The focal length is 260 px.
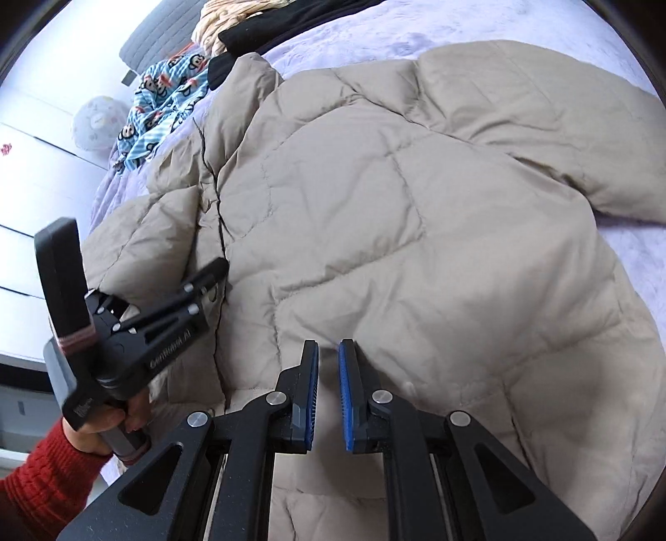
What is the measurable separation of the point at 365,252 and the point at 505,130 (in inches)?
4.29

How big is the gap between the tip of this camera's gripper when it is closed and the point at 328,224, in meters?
0.075

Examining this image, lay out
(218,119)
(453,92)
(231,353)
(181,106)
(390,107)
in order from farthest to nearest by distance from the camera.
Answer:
(181,106)
(218,119)
(231,353)
(390,107)
(453,92)

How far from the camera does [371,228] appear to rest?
0.438ft

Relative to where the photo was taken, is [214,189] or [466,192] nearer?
[466,192]

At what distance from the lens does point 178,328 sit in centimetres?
13.4

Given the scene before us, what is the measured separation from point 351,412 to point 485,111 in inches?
6.50

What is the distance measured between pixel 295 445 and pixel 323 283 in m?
0.095

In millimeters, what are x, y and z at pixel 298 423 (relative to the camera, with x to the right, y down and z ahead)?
(-9, 43, 69)

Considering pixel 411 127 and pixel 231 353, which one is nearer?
pixel 411 127

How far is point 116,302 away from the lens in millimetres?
153

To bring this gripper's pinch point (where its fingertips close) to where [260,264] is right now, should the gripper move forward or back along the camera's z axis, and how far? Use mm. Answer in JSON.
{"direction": "forward", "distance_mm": 52}

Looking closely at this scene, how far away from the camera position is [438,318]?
0.103 metres

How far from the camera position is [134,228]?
216mm

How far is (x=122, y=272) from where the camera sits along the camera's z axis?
0.160 m

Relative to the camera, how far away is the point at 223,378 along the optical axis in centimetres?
16.9

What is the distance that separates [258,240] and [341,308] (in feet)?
0.309

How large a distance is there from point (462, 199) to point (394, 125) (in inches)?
2.83

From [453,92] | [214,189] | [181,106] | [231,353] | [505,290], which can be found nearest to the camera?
[505,290]

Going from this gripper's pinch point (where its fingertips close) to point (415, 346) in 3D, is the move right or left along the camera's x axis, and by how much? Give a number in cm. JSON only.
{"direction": "right", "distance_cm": 3.9}

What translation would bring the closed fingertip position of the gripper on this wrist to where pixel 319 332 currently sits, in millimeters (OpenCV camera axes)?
(-6, -9, 9)

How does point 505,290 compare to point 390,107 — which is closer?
point 505,290

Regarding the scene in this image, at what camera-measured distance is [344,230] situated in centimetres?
14.4

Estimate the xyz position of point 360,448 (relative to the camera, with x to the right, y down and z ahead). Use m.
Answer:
(0.010, 0.049, 0.063)

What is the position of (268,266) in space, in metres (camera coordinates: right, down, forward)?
(-0.041, -0.012, 0.175)

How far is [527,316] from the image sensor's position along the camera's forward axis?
82mm
